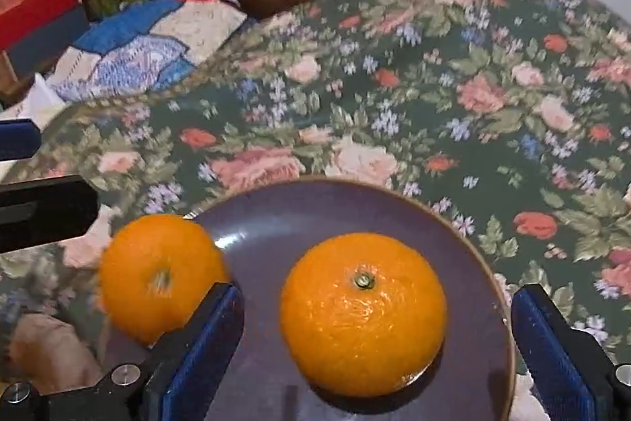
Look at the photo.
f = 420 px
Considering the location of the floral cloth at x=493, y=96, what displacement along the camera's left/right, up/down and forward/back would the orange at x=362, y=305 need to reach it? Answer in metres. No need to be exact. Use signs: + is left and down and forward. -0.11, -0.12, +0.22
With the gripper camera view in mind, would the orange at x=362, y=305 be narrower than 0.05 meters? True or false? False.
